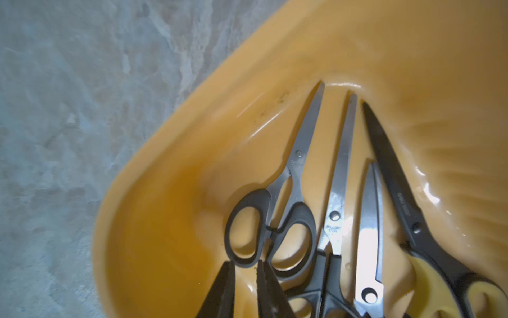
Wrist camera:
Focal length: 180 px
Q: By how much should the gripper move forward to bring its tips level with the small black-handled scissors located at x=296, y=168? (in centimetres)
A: 3.2 centimetres.
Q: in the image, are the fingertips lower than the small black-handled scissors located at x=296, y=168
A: Yes.
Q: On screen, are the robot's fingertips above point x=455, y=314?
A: Yes.
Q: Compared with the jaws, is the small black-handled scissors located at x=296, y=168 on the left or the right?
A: Right.
